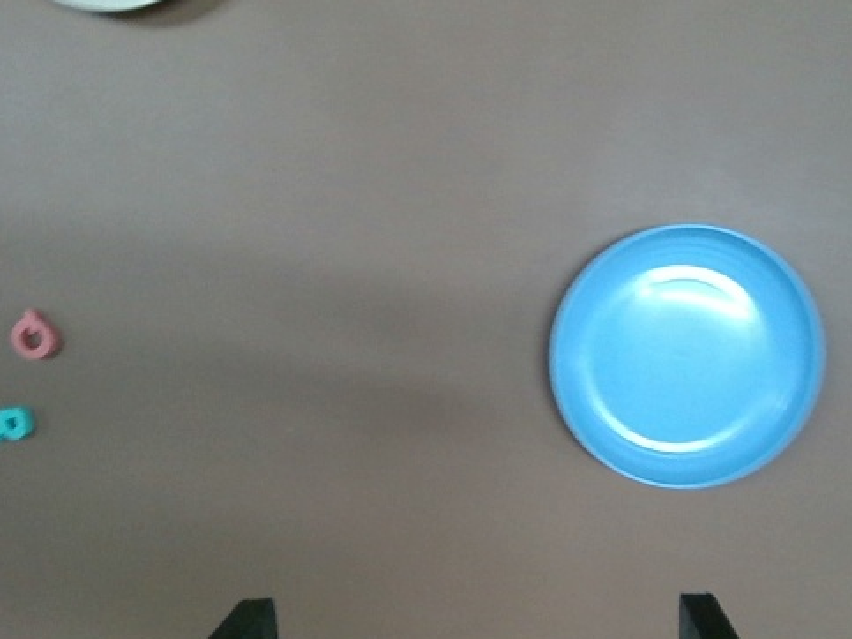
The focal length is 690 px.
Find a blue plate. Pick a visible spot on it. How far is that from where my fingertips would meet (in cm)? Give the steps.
Where the fingertips would meet: pixel (480, 604), depth ≈ 16.4 cm
Blue plate: pixel (688, 336), depth ≈ 51.8 cm
Ahead = object depth − fingertip depth = 51.8 − 16.4 = 35.4 cm
Right of the fingertips ≈ 13.4 cm
Down from the fingertips ≈ -7.5 cm
Straight-line distance = √(ahead² + right² + down²) = √(35.4² + 13.4² + (-7.5)²) = 38.6 cm
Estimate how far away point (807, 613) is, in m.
0.552
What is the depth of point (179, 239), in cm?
52.9
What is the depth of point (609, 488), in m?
0.544
